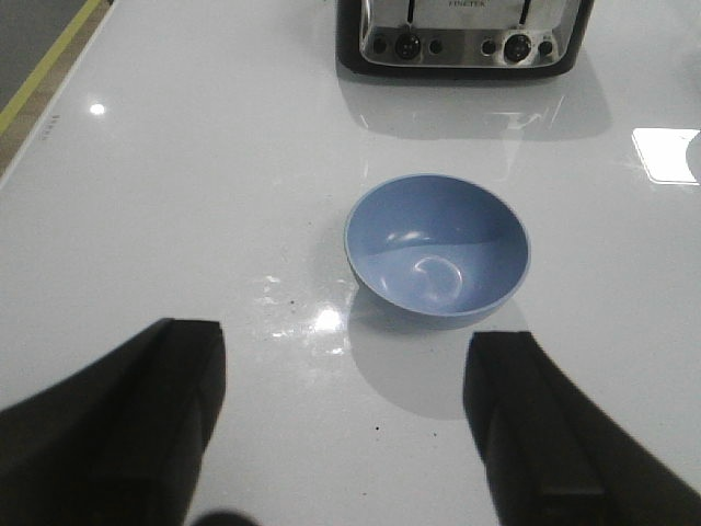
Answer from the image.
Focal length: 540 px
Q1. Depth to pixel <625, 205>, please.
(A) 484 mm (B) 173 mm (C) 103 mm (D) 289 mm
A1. A

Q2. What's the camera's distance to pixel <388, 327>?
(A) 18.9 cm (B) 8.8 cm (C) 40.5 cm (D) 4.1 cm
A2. C

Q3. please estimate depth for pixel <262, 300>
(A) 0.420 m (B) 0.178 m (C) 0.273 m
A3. A

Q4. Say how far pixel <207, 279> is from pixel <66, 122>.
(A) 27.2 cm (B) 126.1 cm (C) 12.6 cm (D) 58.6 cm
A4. A

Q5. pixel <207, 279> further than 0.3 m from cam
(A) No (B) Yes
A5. B

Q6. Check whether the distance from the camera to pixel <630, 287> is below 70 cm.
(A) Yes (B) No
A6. A

